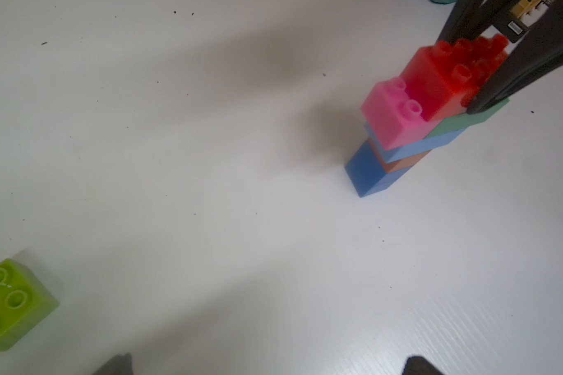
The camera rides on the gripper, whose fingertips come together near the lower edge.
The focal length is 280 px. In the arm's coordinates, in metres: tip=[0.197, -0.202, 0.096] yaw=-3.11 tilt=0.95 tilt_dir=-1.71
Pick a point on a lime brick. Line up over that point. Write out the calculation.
Lime brick: pixel (5, 301)
Spot straight below the gripper: (237, 365)
Gap right in the image ≈ -0.124 m
Gap up in the image ≈ 0.028 m
Image right, in the arm's axes = (cos(yaw), sin(yaw)) = (cos(-3.11), sin(-3.11)) = (-1.000, -0.032)
Image up, in the arm's axes = (-sin(yaw), cos(yaw)) = (0.032, -1.000)
Move = gap right · image right + gap up · image up = -0.124 · (-1.000, -0.032) + 0.028 · (0.032, -1.000) = (0.125, -0.024) m
New position = tip + move = (0.197, -0.202) + (0.125, -0.024) = (0.322, -0.226) m
Length of the move = √(0.125² + (-0.024)²) = 0.127 m
Lined up before the move (within 0.02 m)? 0.127 ≥ 0.02, so no
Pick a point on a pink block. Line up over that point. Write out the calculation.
Pink block: pixel (391, 111)
Spot straight below the gripper: (237, 365)
Gap right in the image ≈ 0.074 m
Gap up in the image ≈ 0.125 m
Image right, in the arm's axes = (cos(yaw), sin(yaw)) = (cos(-3.11), sin(-3.11)) = (-1.000, -0.032)
Image up, in the arm's axes = (-sin(yaw), cos(yaw)) = (0.032, -1.000)
Move = gap right · image right + gap up · image up = 0.074 · (-1.000, -0.032) + 0.125 · (0.032, -1.000) = (-0.070, -0.127) m
New position = tip + move = (0.197, -0.202) + (-0.070, -0.127) = (0.127, -0.329) m
Length of the move = √((-0.070)² + (-0.127)²) = 0.145 m
Lined up before the move (within 0.02 m)? 0.145 ≥ 0.02, so no
